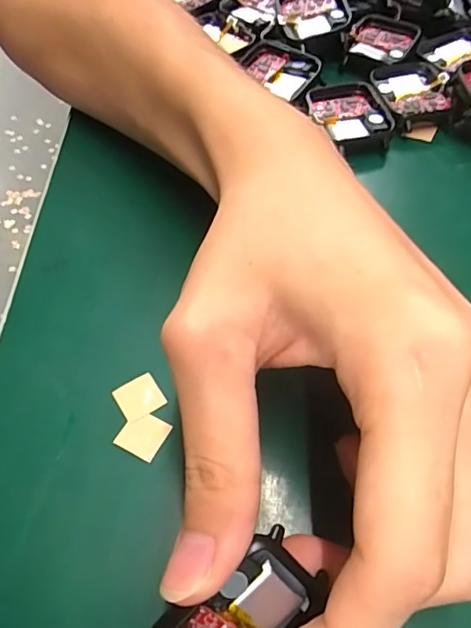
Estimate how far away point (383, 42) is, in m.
0.263
